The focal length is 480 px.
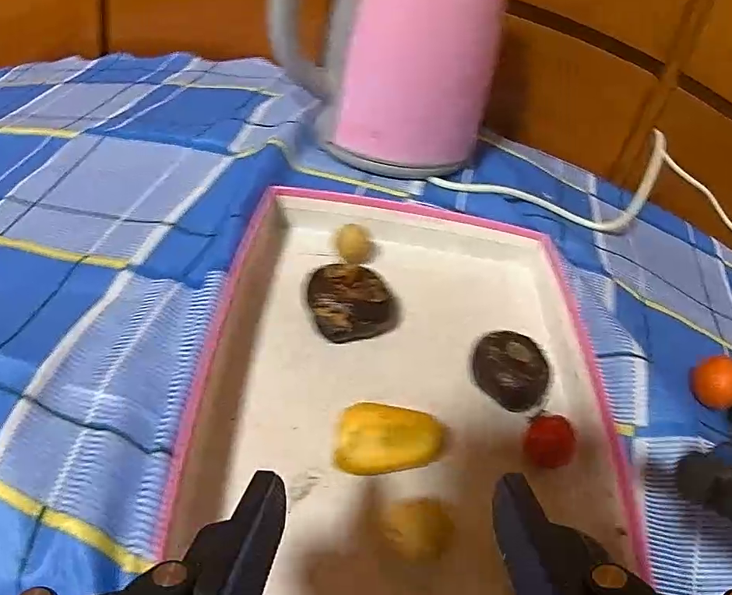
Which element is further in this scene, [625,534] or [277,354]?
[277,354]

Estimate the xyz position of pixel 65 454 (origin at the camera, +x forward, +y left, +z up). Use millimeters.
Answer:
(174, 135, -65)

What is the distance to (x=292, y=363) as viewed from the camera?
0.233 m

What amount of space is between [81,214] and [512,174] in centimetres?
37.0

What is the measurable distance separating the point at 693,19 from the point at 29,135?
0.706m

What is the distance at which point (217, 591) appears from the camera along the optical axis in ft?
0.221

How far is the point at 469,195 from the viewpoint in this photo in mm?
383

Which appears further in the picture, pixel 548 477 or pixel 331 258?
pixel 331 258

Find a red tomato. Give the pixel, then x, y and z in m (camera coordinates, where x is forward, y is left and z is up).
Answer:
(548, 440), at (0.199, -0.083, -0.063)

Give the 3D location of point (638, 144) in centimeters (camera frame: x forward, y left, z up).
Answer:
(47.7, -31.3, 18.9)

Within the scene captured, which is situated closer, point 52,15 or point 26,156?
point 26,156

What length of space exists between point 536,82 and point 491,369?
1.310 feet

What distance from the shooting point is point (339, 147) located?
38.5cm

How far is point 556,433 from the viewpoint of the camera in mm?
200

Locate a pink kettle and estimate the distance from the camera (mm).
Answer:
(414,31), 307 mm

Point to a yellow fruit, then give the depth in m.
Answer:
(386, 438), 0.181 m

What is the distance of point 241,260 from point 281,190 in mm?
81

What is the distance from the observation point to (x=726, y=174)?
1.466 feet

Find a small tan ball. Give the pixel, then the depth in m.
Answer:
(351,243), 0.285 m

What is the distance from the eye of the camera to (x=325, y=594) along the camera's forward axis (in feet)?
0.506

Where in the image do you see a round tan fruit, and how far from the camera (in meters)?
[414,527], 0.166 meters

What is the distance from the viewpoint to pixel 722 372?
255mm
